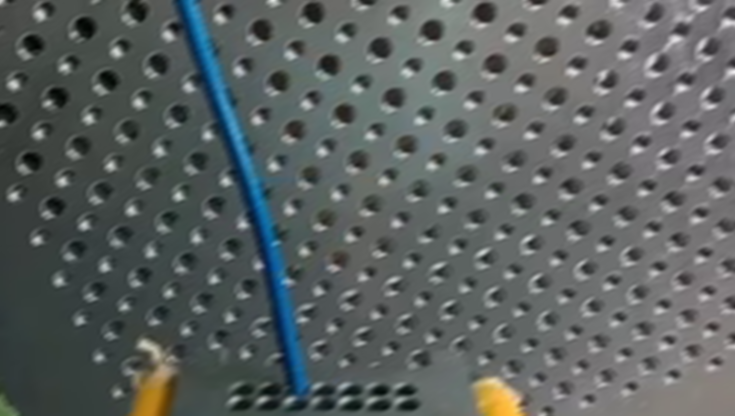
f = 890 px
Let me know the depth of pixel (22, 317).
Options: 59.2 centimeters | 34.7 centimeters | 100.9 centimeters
34.7 centimeters
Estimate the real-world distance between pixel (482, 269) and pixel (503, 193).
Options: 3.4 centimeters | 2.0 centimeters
3.4 centimeters
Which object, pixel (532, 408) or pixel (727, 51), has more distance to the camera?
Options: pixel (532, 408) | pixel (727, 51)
pixel (532, 408)
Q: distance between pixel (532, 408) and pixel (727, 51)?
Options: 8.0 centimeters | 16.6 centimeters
16.6 centimeters
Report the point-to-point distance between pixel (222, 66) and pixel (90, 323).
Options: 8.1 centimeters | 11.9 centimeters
11.9 centimeters
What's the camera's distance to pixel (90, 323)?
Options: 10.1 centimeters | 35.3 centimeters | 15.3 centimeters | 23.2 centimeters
35.3 centimeters
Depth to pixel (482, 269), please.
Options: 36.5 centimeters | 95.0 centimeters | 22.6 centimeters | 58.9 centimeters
36.5 centimeters
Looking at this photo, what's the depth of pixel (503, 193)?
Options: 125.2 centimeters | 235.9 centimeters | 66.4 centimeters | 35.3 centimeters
35.3 centimeters
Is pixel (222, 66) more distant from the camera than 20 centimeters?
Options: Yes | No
Yes
